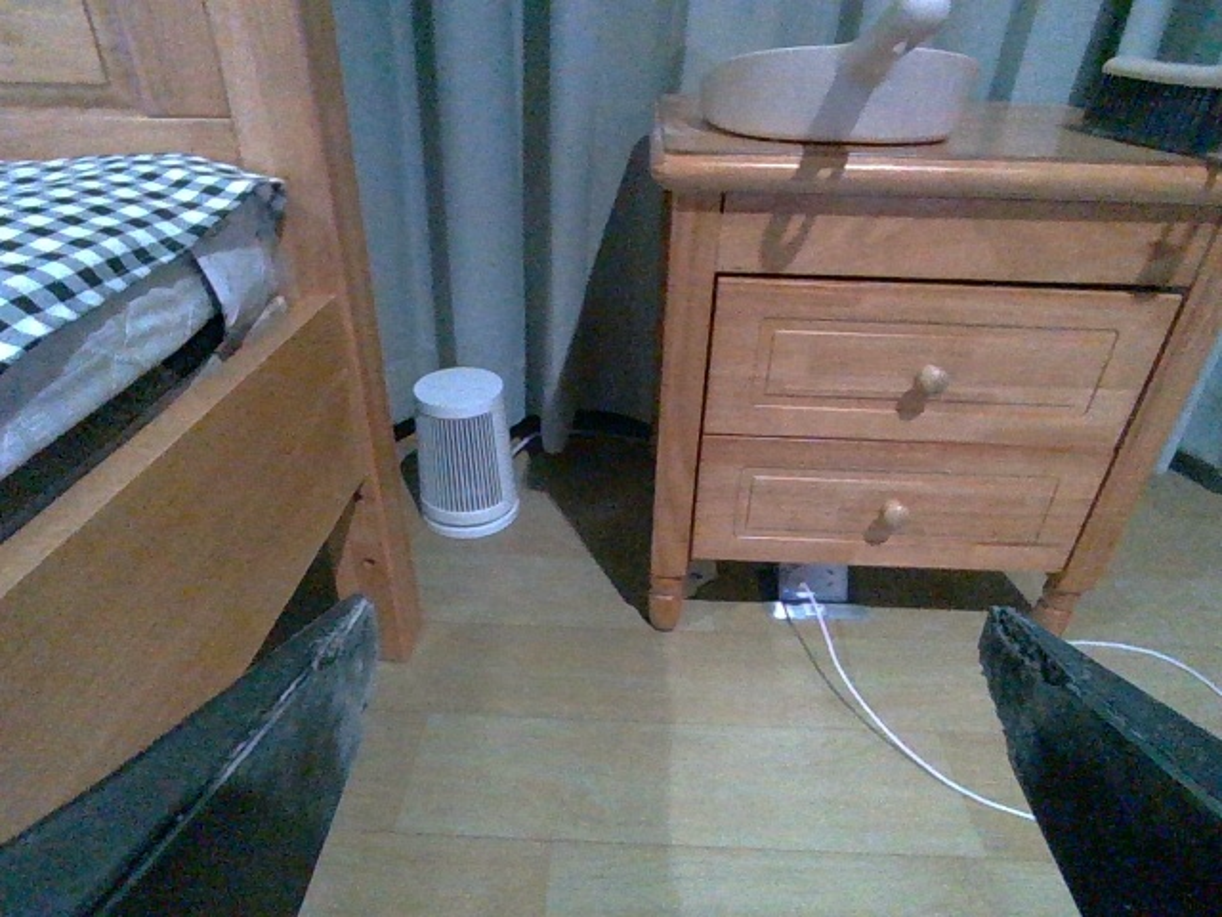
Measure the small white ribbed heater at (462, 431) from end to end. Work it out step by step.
Physical size ~ 21.4 cm
Opposite edges: (455, 369), (474, 536)
Size in the image = sqrt((474 - 455)**2 + (536 - 369)**2) = 168 px
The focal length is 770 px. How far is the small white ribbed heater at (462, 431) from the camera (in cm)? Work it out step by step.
Distance = focal length * physical size / size in the image = 770 * 21.4 / 168 = 98.1 cm
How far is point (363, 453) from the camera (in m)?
0.636
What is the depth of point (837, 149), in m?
0.589
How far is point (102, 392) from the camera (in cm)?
36.6
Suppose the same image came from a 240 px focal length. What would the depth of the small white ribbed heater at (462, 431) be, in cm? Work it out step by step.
Distance = focal length * physical size / size in the image = 240 * 21.4 / 168 = 30.6 cm
